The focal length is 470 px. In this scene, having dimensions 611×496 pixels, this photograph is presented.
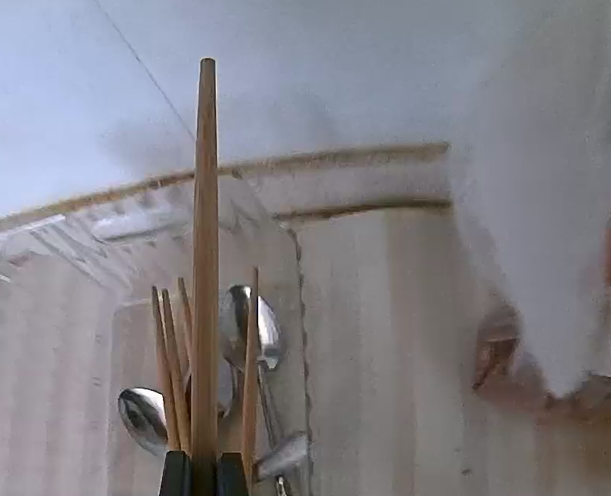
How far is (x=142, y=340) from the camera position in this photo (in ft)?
0.92

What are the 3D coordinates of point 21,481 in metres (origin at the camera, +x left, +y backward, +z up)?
(0.193, -0.253, -0.157)

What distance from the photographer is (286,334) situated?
0.27 m

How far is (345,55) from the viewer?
0.20 m

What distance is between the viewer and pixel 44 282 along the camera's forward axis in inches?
12.51

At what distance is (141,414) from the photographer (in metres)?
0.25

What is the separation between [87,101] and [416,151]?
0.578ft

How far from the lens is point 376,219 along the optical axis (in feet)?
0.93

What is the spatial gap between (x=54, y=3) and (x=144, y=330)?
20.3 centimetres

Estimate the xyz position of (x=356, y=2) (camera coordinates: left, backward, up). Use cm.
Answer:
(-2.5, -17.6, 10.1)

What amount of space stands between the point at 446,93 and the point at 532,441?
18.1 centimetres

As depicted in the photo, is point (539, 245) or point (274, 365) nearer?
point (539, 245)

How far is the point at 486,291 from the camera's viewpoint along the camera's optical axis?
25.6 cm

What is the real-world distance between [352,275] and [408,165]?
7.2 centimetres

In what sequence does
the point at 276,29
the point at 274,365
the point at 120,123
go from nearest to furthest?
the point at 276,29, the point at 120,123, the point at 274,365

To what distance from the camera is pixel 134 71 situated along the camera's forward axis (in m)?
0.20

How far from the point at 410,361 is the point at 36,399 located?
0.820 ft

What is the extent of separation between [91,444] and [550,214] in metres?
0.28

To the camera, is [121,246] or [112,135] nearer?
[112,135]

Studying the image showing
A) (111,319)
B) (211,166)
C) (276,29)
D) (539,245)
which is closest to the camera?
(211,166)

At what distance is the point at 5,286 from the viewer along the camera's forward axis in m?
0.33

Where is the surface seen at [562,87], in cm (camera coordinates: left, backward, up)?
(-9.2, -14.3, 6.0)

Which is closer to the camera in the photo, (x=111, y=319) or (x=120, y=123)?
(x=120, y=123)
